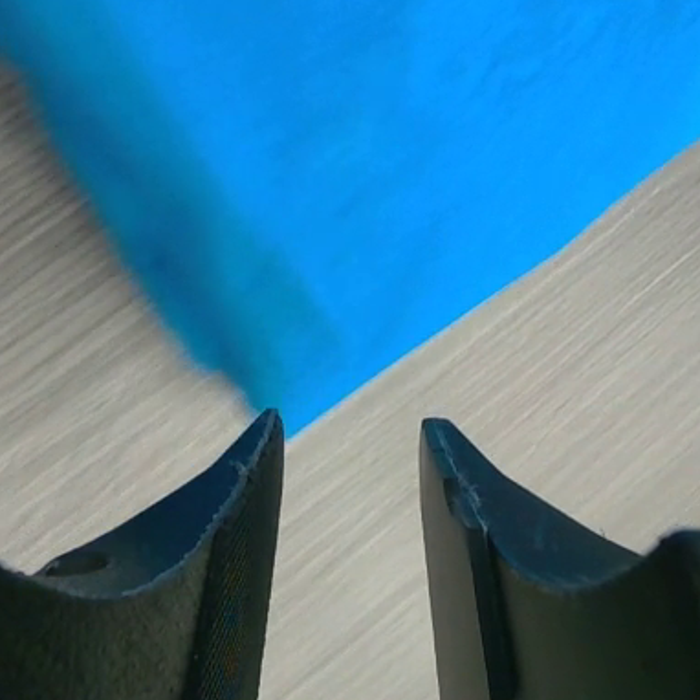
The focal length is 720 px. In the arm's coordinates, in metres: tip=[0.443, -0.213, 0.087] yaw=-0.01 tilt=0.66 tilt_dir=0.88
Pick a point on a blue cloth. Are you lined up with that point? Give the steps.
Blue cloth: pixel (330, 114)
Where the gripper would land if lowered straight down: (264, 334)
Gap right in the image ≈ 0.019 m
Gap up in the image ≈ 0.057 m
Image right, in the arm's axes = (cos(yaw), sin(yaw)) = (cos(-0.01), sin(-0.01)) = (1.000, -0.010)
Image up, in the arm's axes = (-sin(yaw), cos(yaw)) = (0.010, 1.000)
Move = gap right · image right + gap up · image up = 0.019 · (1.000, -0.010) + 0.057 · (0.010, 1.000) = (0.020, 0.057) m
New position = tip + move = (0.443, -0.213) + (0.020, 0.057) = (0.463, -0.156) m
Length of the move = √(0.020² + 0.057²) = 0.060 m
Lined up (within 0.02 m)? 0.060 ≥ 0.02, so no
